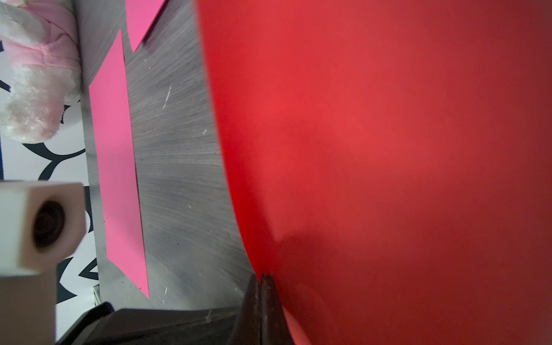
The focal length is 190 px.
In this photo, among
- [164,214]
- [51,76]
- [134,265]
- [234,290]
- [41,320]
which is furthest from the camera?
[51,76]

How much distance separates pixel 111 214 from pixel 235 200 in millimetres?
317

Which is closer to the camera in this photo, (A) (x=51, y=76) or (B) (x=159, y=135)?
(B) (x=159, y=135)

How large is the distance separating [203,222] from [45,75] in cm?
42.0

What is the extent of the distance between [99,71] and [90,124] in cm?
13.0

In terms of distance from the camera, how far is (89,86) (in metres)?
0.340

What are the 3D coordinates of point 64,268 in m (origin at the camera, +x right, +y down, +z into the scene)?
(-0.494, 0.215, 0.471)

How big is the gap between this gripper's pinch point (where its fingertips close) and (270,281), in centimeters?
1.0

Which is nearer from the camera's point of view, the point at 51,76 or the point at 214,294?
the point at 214,294

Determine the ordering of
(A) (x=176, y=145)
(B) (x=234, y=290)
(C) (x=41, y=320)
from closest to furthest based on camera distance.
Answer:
(C) (x=41, y=320) → (B) (x=234, y=290) → (A) (x=176, y=145)

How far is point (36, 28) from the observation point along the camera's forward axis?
30.7cm

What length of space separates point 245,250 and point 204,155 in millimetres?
63

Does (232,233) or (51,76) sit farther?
(51,76)

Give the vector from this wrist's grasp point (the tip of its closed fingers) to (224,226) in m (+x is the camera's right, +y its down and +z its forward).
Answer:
(-0.027, -0.020, 0.027)

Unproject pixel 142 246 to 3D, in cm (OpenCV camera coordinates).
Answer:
(-14.7, 8.0, 22.9)

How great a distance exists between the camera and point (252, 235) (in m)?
0.104

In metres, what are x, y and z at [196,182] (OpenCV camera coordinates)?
(-0.051, 0.006, 0.140)

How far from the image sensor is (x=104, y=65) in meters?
0.270

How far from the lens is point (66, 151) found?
458 mm

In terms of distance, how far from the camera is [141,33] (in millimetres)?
161

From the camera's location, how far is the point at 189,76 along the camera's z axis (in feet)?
0.433

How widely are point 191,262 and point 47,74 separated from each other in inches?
16.57

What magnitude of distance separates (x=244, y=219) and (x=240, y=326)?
49 millimetres

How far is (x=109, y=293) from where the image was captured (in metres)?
0.402

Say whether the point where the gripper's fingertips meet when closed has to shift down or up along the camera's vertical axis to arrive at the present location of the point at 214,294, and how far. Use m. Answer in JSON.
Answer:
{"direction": "down", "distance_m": 0.029}

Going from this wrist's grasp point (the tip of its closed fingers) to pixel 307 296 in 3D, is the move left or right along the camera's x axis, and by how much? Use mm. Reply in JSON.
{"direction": "right", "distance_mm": 18}

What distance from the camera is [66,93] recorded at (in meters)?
0.359
